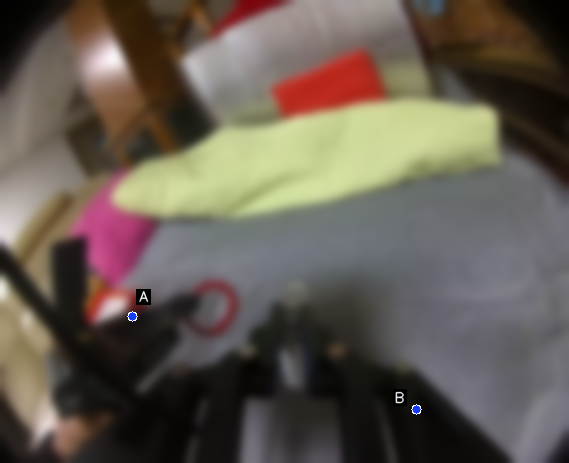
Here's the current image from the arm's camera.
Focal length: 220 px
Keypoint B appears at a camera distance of 4.3 cm.
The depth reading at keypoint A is 17.0 cm.
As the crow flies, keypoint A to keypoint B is 23.2 cm.
